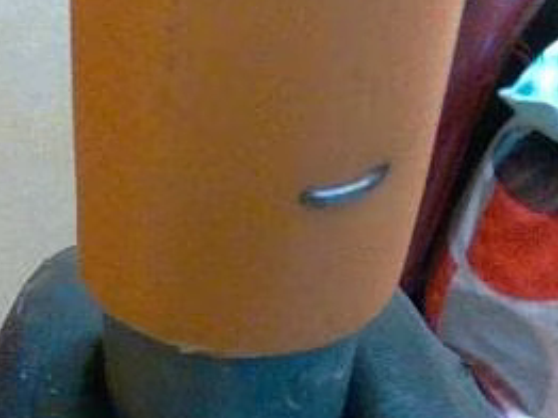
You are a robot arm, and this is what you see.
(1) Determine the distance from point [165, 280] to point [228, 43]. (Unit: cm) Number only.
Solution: 1.5
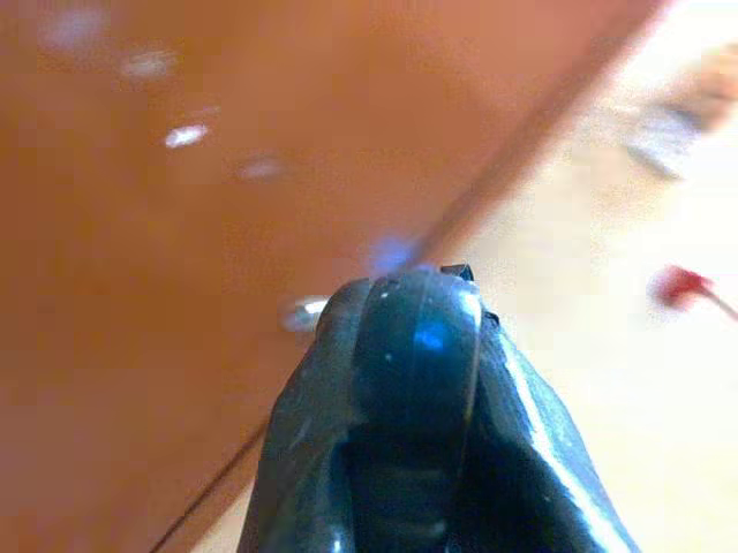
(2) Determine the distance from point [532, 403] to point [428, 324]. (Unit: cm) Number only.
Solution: 1.8
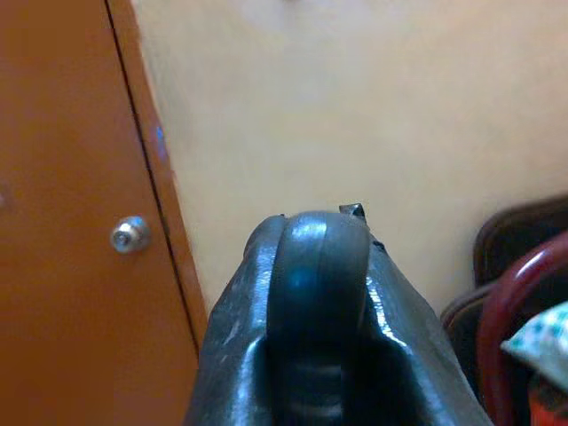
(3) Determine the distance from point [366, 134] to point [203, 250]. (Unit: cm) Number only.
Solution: 35.8
